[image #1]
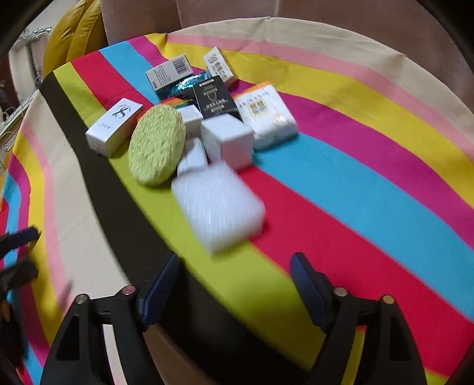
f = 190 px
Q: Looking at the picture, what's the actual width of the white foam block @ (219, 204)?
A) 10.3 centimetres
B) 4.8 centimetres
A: B)
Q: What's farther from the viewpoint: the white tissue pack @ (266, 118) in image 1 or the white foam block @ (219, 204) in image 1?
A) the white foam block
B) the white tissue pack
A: B)
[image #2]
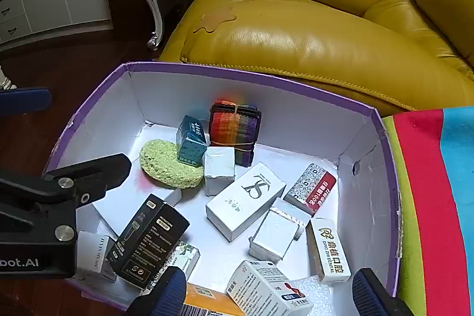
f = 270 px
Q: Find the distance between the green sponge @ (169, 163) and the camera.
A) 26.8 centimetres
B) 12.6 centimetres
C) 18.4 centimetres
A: A)
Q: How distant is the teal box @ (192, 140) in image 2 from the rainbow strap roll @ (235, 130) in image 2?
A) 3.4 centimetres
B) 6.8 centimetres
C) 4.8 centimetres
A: C)
